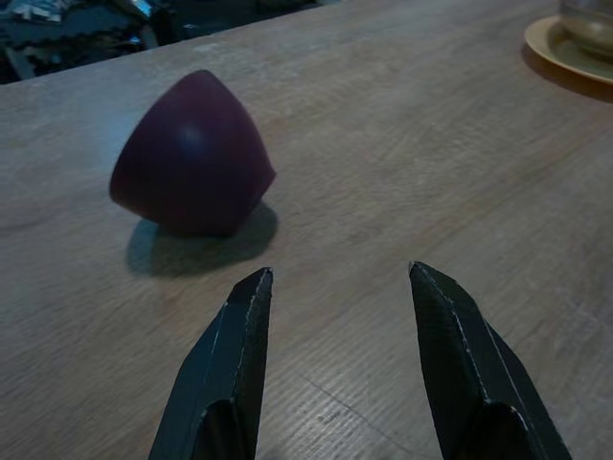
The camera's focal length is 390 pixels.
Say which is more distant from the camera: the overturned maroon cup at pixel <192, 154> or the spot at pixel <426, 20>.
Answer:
the spot at pixel <426, 20>
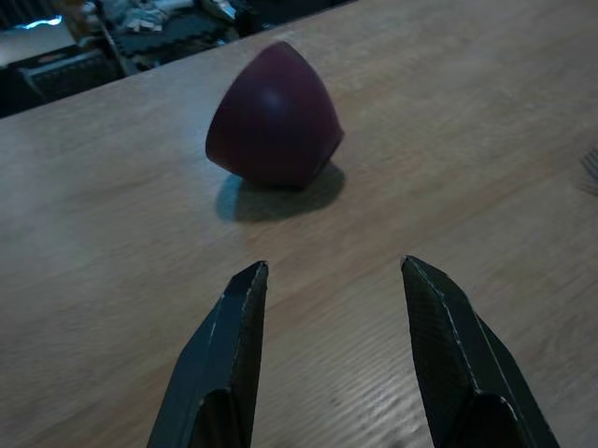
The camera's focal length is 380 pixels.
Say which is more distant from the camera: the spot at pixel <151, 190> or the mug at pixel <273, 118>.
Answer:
the spot at pixel <151, 190>
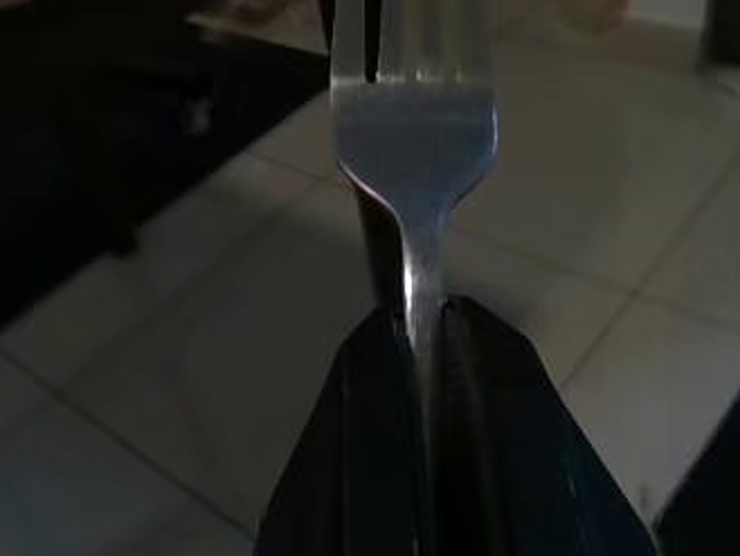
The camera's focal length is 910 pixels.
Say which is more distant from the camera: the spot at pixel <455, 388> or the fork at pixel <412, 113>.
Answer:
the fork at pixel <412, 113>
